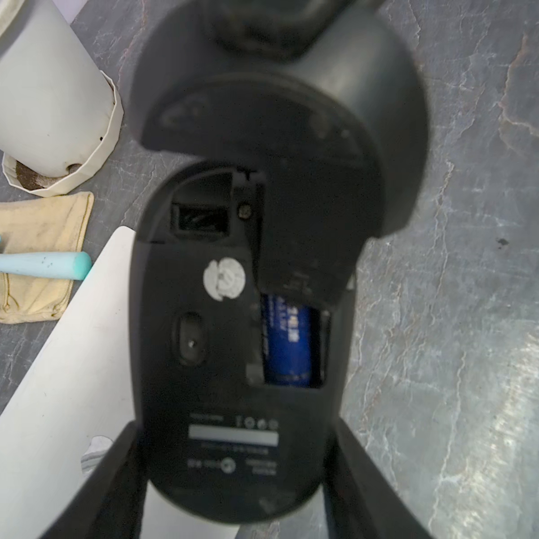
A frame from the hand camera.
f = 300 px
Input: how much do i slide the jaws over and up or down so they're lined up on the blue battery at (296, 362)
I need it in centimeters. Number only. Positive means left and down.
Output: -1.6, -3.9
